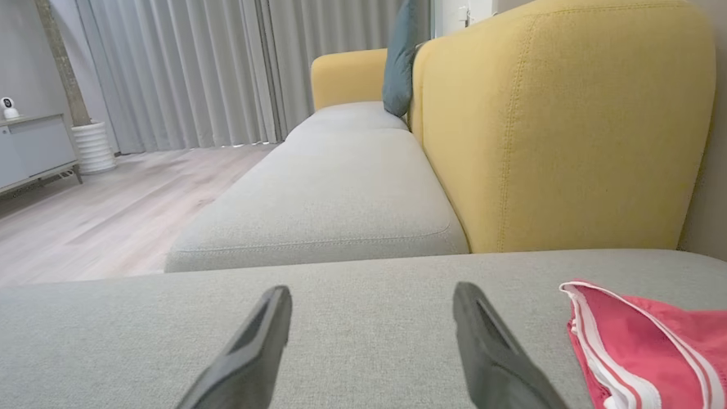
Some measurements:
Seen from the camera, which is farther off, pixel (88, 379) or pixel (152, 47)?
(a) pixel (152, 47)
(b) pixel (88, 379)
a
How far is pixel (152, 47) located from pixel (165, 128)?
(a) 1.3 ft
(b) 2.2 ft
b
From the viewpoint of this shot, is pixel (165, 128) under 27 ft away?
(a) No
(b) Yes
b
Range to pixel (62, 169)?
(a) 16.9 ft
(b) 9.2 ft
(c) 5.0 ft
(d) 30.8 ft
b
